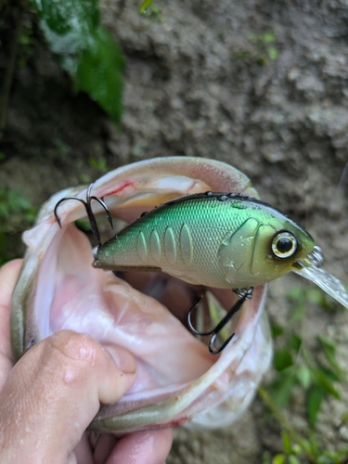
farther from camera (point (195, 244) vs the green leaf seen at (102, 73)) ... the green leaf seen at (102, 73)
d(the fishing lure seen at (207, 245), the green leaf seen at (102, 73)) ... 16.6 cm
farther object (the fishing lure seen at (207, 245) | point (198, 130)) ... point (198, 130)
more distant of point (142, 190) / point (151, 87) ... point (151, 87)
